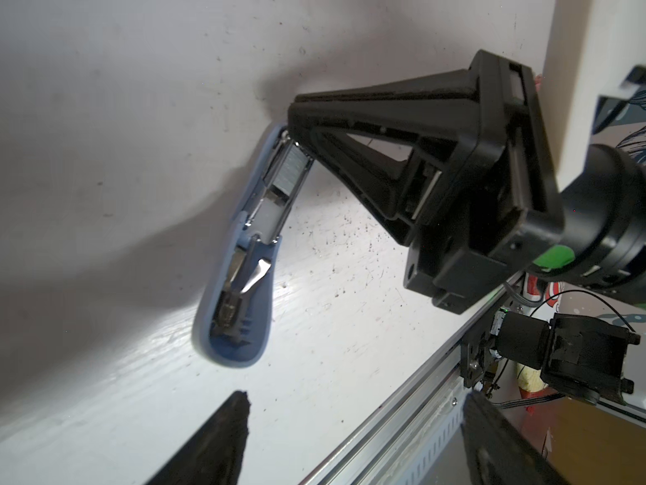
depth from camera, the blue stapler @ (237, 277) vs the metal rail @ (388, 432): closer
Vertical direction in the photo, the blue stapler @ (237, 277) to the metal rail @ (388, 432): down.
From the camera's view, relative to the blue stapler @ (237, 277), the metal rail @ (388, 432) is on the right.
